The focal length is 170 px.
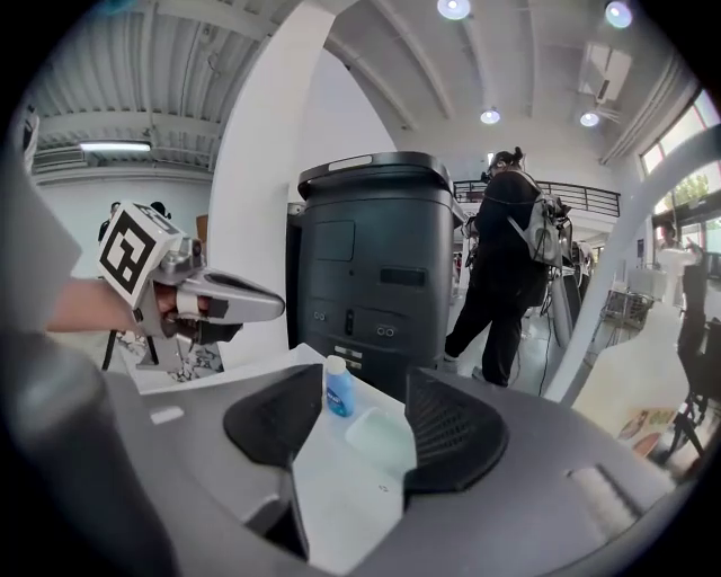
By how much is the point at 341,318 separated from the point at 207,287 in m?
0.424

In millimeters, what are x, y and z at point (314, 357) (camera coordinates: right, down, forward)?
(-120, 180, 392)

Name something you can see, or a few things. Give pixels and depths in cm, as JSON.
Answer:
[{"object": "translucent blue plastic bottle", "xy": [339, 391], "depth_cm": 24.2}]

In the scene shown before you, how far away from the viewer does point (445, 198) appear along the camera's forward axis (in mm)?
423

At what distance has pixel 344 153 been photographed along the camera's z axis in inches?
65.92

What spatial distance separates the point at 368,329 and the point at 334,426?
0.290 m

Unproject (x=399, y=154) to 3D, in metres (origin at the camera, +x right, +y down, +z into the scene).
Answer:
(0.088, -0.320, 0.354)

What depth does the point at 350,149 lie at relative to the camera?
1.740 metres

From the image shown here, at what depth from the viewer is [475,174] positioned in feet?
13.648

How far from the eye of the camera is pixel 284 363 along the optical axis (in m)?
0.370

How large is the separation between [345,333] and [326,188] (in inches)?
18.76

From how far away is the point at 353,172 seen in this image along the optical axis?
41.8cm

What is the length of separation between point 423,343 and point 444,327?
0.286 feet

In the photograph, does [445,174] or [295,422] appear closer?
[295,422]

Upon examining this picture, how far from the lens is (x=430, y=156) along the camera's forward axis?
348mm

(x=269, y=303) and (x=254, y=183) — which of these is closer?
(x=269, y=303)

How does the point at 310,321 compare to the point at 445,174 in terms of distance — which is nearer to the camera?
the point at 445,174

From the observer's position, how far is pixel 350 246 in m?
0.491
